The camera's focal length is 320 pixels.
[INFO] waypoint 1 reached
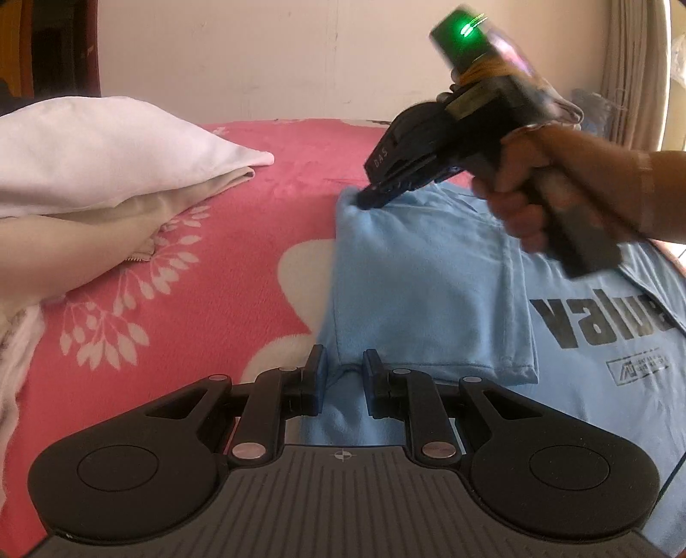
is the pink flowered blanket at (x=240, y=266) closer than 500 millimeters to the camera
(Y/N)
Y
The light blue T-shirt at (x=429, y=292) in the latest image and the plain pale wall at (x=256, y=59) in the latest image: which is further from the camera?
plain pale wall
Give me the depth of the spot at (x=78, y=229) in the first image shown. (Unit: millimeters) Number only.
165
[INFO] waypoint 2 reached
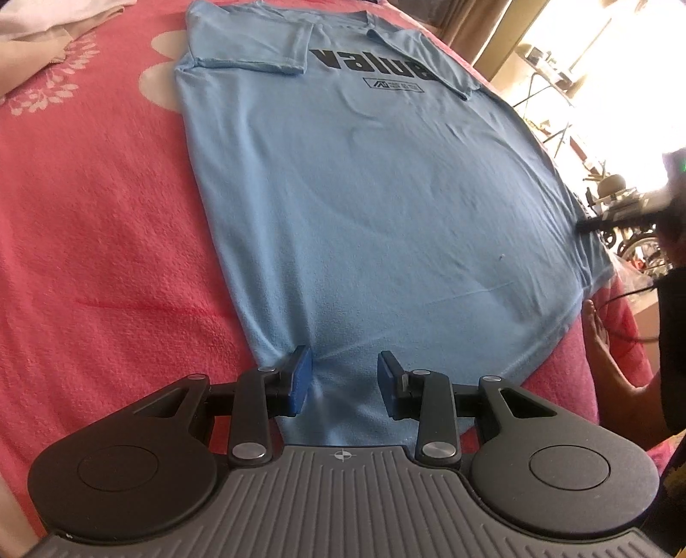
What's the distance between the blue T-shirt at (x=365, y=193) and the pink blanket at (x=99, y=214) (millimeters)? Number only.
174
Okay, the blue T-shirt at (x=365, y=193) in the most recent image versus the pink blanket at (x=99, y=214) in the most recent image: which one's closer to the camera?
pink blanket
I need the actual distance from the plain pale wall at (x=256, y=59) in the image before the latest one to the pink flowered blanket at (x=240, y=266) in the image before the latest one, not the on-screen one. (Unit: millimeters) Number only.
1374
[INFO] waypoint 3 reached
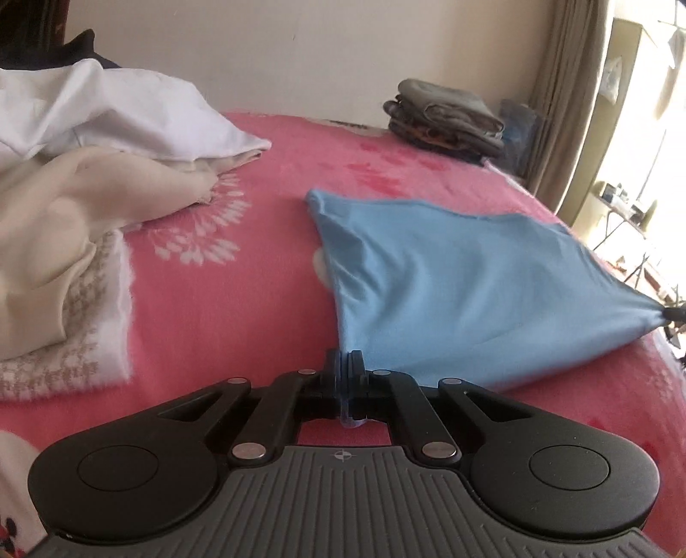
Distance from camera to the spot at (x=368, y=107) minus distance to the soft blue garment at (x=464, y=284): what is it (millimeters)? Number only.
1185
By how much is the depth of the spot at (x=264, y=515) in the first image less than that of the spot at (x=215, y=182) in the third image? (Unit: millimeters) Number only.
285
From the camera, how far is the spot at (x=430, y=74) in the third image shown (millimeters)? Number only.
1373
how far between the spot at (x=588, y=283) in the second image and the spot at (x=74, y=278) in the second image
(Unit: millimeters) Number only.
454
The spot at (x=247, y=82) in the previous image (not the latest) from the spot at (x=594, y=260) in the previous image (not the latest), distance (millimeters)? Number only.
445
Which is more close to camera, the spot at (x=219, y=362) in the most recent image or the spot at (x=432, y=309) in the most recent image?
spot at (x=219, y=362) in the most recent image
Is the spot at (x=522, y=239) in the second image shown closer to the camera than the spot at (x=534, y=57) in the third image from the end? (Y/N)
Y
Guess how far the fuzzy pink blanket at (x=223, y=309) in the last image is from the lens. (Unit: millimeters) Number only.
215
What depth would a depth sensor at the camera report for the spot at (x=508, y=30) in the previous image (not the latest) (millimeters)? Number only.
1228
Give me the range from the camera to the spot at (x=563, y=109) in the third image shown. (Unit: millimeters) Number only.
1237
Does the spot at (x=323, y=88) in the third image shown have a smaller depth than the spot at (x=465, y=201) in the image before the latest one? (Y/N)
N
